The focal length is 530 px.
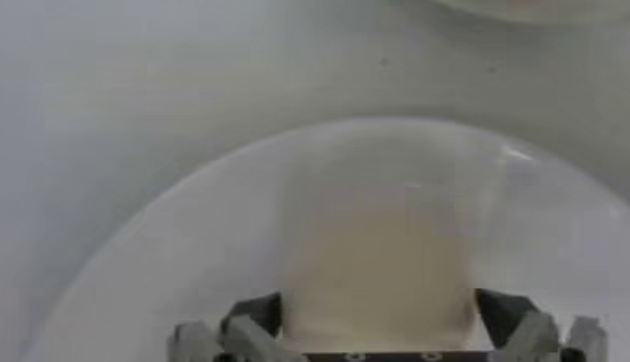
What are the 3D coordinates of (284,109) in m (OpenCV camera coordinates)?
(-0.013, -0.032, 0.241)

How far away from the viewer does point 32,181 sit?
0.239 m

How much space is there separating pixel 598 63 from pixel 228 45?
17.6 centimetres

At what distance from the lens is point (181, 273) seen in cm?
22.5

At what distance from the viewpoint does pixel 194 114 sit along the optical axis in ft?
0.791

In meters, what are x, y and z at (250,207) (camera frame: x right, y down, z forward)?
(-0.026, 0.011, 0.224)

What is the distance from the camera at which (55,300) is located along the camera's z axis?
0.237m

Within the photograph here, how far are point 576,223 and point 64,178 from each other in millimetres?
226

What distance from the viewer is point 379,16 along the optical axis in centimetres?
24.4

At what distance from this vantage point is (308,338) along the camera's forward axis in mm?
241

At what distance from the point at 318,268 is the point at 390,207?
4.1 centimetres

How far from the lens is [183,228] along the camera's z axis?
22.1cm

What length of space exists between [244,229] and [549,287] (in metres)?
0.138

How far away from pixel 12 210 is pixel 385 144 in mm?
164

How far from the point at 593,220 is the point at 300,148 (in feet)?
0.433

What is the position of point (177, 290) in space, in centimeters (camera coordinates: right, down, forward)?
(-5.7, 4.6, 22.6)

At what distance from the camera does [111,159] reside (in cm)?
24.0

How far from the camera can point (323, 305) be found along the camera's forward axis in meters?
0.233
